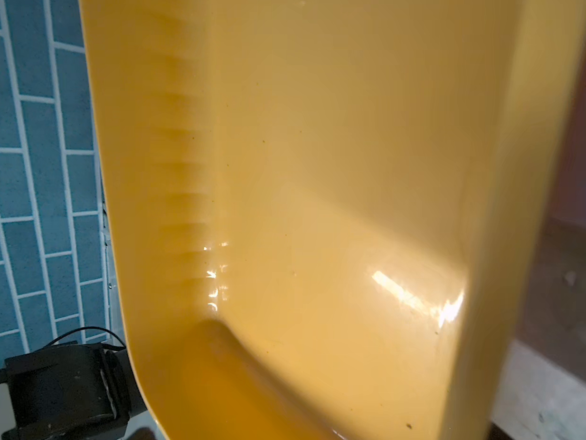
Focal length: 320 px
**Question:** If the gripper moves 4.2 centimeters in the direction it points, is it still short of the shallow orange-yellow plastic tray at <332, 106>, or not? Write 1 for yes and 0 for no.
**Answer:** 1

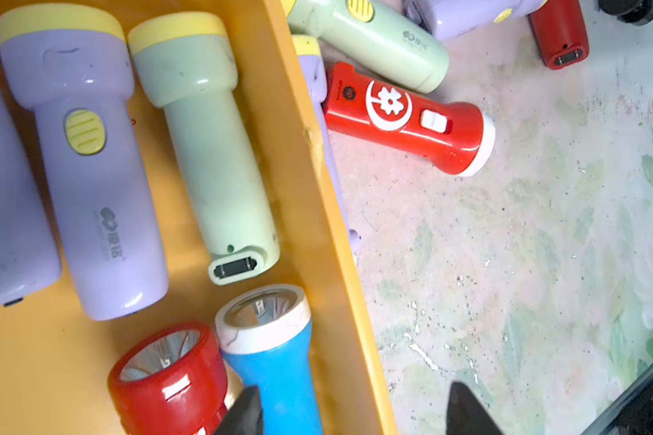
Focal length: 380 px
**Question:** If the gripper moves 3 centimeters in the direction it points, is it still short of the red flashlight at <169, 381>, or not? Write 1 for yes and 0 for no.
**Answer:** 1

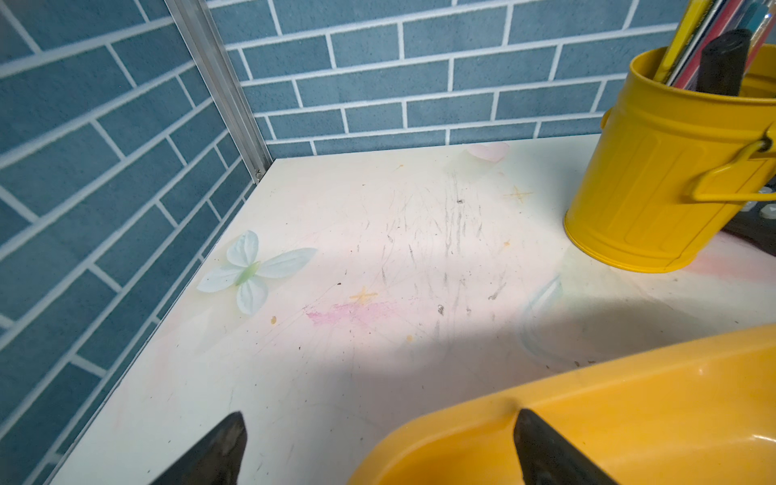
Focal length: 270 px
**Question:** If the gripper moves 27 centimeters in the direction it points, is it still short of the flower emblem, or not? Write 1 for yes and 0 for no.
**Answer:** 0

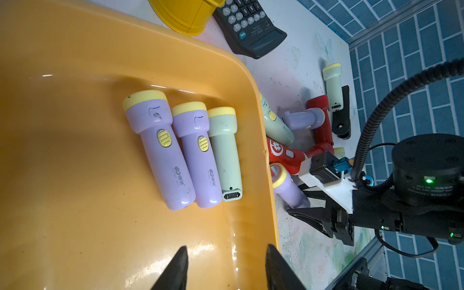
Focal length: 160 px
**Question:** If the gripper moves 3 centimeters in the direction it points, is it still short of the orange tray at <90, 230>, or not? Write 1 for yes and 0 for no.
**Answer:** 1

